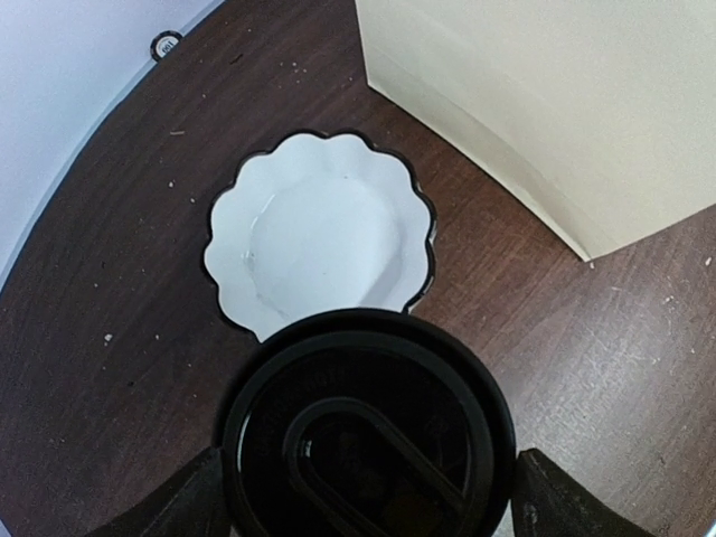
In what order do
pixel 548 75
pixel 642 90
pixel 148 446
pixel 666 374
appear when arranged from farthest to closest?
pixel 148 446
pixel 666 374
pixel 548 75
pixel 642 90

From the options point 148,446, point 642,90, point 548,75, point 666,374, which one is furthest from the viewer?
point 148,446

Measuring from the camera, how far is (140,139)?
0.936ft

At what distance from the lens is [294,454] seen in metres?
0.09

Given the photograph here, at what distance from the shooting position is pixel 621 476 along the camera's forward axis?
0.21 m

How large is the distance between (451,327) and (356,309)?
0.15 meters

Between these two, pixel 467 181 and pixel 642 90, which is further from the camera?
pixel 467 181

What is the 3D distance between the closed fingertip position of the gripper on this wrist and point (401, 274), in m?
0.15

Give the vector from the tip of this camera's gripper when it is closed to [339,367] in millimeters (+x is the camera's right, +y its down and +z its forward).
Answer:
(-9, -30, 5)

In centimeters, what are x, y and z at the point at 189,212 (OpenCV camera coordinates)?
(-13.9, -5.3, 26.8)

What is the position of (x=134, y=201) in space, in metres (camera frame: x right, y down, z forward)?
(-0.199, -0.067, 0.276)

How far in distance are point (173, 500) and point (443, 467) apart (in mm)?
66

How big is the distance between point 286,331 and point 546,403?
202 mm

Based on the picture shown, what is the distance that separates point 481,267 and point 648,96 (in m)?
0.16

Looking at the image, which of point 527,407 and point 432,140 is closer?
point 527,407

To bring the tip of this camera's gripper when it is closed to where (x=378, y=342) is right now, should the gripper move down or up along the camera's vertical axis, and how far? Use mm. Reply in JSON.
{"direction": "up", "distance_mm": 36}

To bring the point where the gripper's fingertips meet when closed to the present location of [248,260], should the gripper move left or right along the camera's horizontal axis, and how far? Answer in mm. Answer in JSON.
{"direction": "left", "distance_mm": 82}

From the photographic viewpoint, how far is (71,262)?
0.905ft

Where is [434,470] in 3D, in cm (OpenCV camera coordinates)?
(1.7, 4.8, 8.5)

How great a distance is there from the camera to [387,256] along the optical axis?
9.41 inches

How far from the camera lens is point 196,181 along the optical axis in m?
0.27

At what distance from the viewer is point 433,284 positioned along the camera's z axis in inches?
9.62

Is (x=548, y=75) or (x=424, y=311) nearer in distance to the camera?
(x=548, y=75)

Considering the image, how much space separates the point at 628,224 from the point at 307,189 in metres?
0.20

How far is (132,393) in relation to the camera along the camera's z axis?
0.25 meters

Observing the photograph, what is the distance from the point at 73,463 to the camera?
25.0cm

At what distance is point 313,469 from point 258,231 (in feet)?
0.62
